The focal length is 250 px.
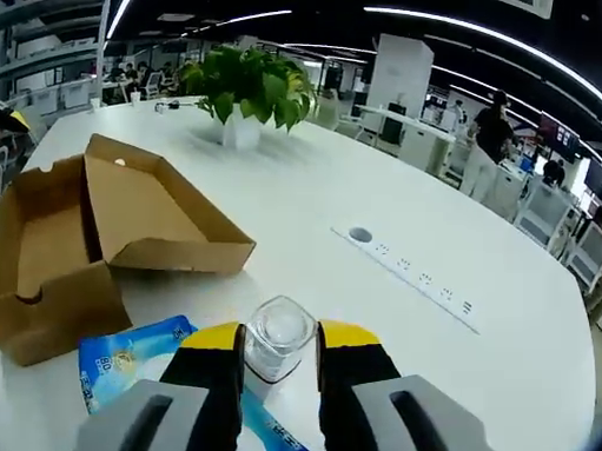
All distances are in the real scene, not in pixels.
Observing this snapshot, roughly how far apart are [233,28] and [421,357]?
7282mm

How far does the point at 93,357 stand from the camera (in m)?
0.112

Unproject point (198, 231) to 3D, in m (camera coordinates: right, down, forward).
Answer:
(-0.132, 0.008, 0.303)

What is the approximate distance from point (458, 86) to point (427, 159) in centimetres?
421.5

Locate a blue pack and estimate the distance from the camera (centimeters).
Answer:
(137, 355), 13.4 centimeters

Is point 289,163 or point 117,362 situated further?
point 289,163

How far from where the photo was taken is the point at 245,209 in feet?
1.319

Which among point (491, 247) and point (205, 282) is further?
point (491, 247)

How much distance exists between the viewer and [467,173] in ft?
6.892

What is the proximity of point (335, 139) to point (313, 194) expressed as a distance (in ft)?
1.694

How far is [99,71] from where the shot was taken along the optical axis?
119.6cm

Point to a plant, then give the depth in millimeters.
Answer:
[249,84], 511 millimeters

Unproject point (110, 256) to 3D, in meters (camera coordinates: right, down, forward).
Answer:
(-0.146, 0.026, 0.149)

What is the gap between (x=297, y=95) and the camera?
58.2 cm

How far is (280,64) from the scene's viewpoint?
0.521 m

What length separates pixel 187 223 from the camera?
0.307 meters

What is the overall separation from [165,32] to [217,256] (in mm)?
7324

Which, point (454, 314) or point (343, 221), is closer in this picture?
point (454, 314)

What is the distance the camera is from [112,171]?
29.7 centimetres

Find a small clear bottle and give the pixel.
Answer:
(278, 337)
